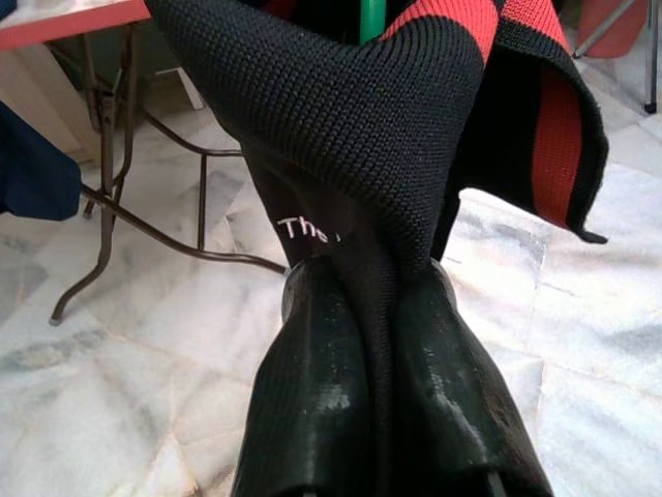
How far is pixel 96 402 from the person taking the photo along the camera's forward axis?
2.886 feet

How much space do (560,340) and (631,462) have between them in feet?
0.755

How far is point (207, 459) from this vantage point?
785mm

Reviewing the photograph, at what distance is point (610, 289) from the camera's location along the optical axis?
905mm

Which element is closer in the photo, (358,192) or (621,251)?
(358,192)

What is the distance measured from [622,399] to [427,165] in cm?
91.3

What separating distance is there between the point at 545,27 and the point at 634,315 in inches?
38.72

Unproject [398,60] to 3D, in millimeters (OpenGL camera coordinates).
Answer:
(9, 27, -60)

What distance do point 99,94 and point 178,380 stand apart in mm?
582

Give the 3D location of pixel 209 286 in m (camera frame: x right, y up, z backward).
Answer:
(-0.319, -0.100, -1.048)

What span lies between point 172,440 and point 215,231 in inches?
22.03

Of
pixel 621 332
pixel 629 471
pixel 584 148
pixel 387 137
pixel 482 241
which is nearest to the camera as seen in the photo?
pixel 387 137

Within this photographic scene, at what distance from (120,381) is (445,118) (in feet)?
3.349

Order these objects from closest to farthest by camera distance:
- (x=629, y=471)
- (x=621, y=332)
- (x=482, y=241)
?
1. (x=629, y=471)
2. (x=621, y=332)
3. (x=482, y=241)

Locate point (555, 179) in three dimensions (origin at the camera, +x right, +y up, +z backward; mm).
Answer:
(58, 18, -109)

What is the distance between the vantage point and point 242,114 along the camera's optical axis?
2.45 inches

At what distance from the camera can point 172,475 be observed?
0.775 meters

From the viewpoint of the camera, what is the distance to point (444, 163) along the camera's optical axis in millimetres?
67

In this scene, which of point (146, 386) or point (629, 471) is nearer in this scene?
point (629, 471)

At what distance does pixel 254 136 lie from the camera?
0.210ft

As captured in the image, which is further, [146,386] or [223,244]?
[223,244]

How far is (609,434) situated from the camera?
28.62 inches

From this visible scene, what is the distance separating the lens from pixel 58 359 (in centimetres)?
95.4
